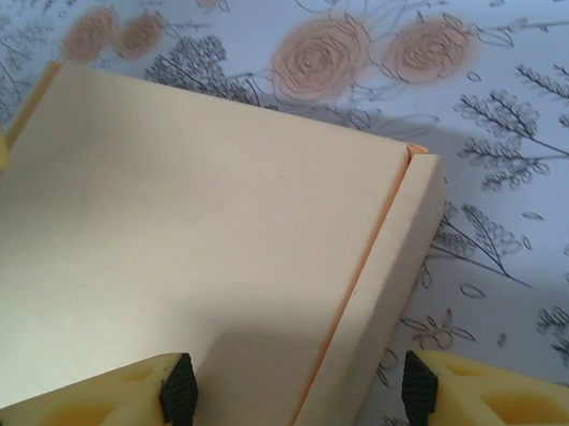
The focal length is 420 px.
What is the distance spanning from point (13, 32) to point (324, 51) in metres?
0.224

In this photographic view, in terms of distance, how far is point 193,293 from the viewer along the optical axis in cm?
10.3

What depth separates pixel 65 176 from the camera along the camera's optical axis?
13.6cm

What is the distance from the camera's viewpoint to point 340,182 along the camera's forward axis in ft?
0.325

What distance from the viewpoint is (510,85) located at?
130 millimetres

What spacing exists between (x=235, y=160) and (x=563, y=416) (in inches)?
3.42

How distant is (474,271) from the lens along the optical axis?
0.116 m

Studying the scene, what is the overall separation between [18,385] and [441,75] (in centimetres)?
16.0

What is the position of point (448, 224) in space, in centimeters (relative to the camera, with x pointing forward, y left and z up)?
(12.4, -4.9, -0.4)

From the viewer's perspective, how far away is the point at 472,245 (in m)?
0.119

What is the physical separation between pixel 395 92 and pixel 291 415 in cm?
11.0

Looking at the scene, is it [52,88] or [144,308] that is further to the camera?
[52,88]

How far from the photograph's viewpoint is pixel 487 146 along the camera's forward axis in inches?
4.98

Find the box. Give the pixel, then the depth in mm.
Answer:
(185,246), 109 mm

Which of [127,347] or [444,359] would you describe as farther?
[127,347]

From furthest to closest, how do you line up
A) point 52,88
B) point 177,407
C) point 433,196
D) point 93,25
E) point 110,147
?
point 93,25 > point 52,88 > point 110,147 > point 433,196 > point 177,407

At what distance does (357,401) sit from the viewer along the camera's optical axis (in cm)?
10.6

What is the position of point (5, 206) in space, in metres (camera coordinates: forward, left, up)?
(0.142, 0.094, 0.002)
